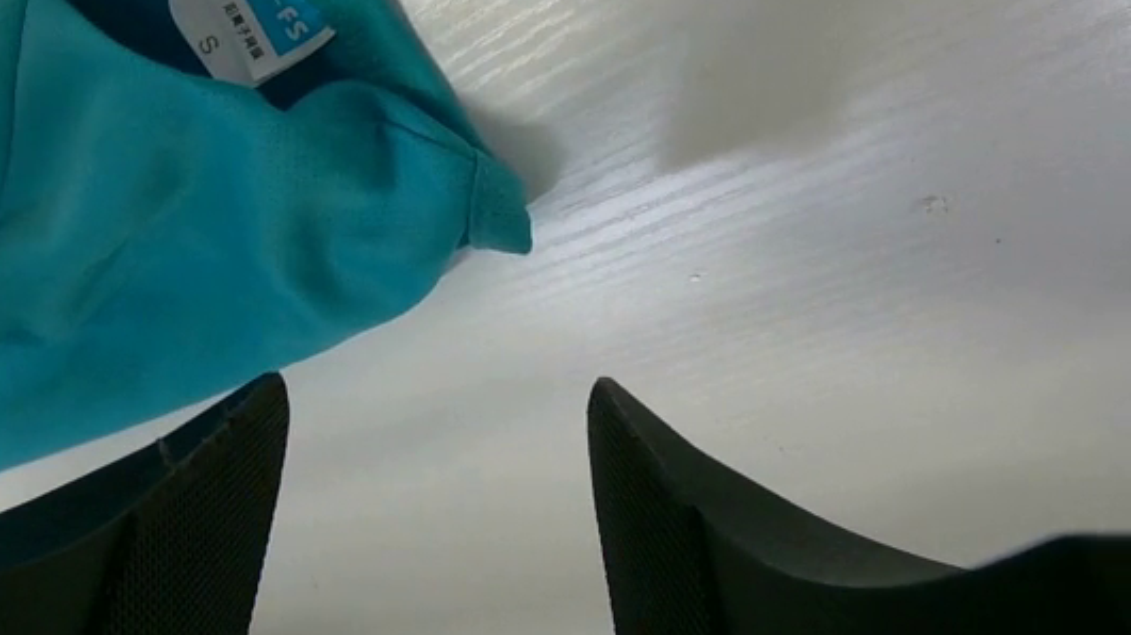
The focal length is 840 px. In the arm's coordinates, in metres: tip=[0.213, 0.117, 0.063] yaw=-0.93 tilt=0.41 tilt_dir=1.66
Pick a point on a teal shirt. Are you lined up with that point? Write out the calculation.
Teal shirt: at (50, 235)
Spot straight below the gripper: (512, 259)
Offset right in the picture ~ -0.107 m
Offset up in the picture ~ -0.003 m
Picture right, in the arm's axes = (cos(yaw), sin(yaw)) = (cos(-0.93), sin(-0.93)) = (0.598, -0.802)
Picture up, in the arm's axes = (-sin(yaw), cos(yaw)) = (0.802, 0.598)
Move = offset right * picture right + offset up * picture up = -0.107 * (0.598, -0.802) + (-0.003) * (0.802, 0.598) = (-0.066, 0.084) m
Goal = tip + move = (0.213, 0.117) + (-0.066, 0.084) = (0.147, 0.201) m
Distance to move = sqrt((-0.066)**2 + 0.084**2) = 0.107 m
Lined up (within 0.02 m)? 0.107 >= 0.02, so no
